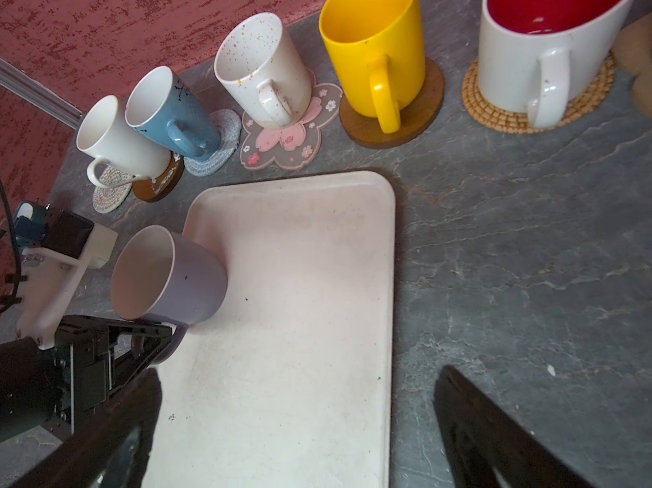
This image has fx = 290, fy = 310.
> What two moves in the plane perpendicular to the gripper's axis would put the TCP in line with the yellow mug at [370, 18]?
right 0.070 m, then up 0.125 m
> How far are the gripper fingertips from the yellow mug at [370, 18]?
0.305 m
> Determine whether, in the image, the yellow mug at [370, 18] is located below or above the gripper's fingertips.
above
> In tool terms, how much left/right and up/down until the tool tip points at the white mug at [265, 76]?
left 0.032 m, then up 0.078 m
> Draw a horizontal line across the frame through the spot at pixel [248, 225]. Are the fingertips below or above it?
below
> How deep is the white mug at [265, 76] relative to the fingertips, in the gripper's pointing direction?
0.272 m
